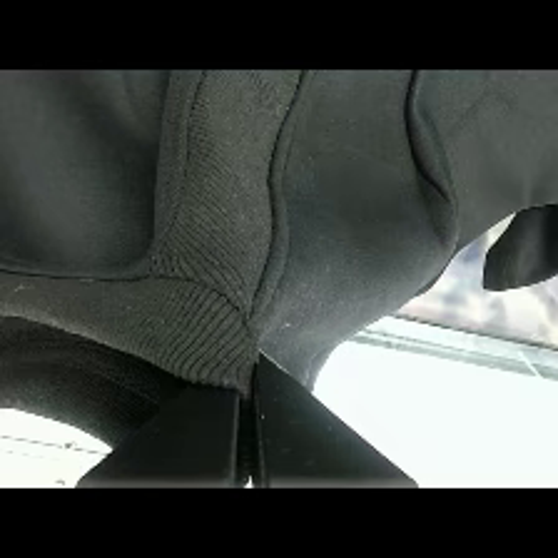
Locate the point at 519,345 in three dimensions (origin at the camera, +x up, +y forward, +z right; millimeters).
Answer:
(-28, 437, 212)

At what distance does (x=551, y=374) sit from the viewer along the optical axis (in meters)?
0.445

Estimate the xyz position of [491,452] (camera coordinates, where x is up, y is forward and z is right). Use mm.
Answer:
(-119, 476, 208)

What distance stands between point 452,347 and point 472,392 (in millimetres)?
45

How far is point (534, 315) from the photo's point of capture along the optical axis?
424 mm

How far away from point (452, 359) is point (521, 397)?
0.221ft

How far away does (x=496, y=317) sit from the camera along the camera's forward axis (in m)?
0.426

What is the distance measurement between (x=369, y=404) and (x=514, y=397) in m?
0.114

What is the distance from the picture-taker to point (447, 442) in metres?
0.474

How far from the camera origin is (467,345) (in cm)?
43.8

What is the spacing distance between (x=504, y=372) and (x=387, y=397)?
0.092 metres

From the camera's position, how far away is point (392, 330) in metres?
0.436

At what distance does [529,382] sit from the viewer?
0.449m

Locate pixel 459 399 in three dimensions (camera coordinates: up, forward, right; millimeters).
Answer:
(-73, 459, 175)

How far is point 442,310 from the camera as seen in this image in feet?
1.396

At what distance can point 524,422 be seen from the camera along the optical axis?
1.523ft

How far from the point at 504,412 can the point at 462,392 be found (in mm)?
41
